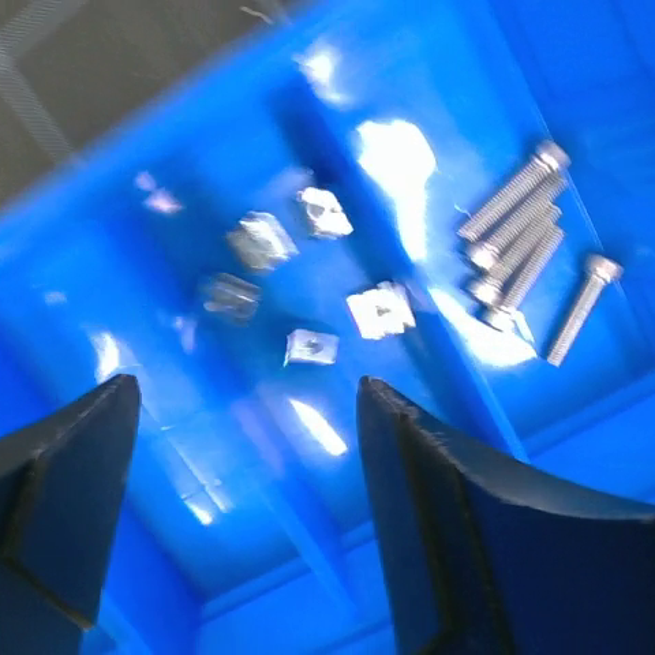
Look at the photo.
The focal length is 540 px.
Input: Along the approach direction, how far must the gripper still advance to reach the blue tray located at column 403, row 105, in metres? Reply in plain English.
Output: 0.121 m.
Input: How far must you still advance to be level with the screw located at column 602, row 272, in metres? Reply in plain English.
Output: The screw located at column 602, row 272: 0.075 m.
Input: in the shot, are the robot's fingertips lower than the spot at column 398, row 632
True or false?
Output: False.
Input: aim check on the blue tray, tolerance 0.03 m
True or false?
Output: False.
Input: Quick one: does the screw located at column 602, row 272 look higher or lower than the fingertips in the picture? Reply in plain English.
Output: The screw located at column 602, row 272 is higher in the picture.
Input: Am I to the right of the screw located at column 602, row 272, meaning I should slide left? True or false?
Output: False.
